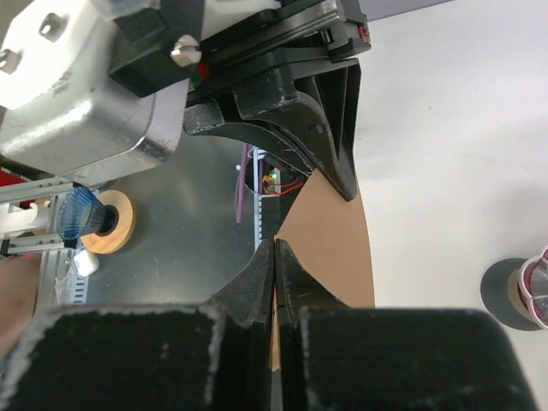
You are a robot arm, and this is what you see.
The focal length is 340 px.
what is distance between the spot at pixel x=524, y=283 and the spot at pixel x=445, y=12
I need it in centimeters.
47.9 centimetres
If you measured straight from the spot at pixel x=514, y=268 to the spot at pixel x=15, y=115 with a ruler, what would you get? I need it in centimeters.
47.7 centimetres
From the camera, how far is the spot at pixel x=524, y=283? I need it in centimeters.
32.9 centimetres
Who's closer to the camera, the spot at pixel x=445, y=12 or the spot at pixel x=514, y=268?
the spot at pixel x=514, y=268
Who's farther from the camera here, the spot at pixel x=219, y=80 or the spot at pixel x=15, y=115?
the spot at pixel x=219, y=80
